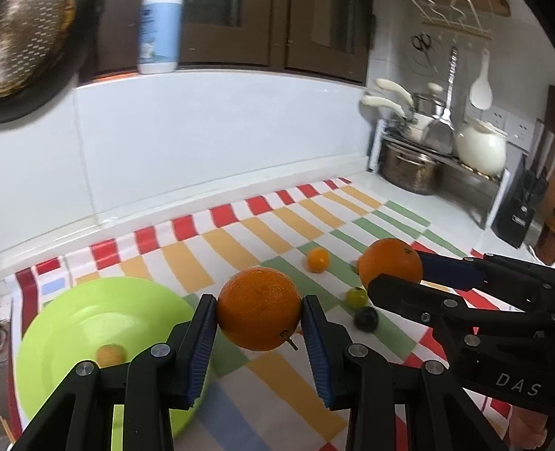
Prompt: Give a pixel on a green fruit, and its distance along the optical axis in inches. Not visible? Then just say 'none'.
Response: (x=356, y=296), 11.5 in

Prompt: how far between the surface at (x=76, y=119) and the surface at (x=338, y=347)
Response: 14.2 in

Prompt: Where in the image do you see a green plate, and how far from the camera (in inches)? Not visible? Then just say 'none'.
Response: (x=60, y=320), 8.2 in

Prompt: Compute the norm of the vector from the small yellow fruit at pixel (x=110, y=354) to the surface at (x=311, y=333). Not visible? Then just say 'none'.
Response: 7.9 in

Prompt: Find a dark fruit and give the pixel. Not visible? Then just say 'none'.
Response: (x=366, y=319)

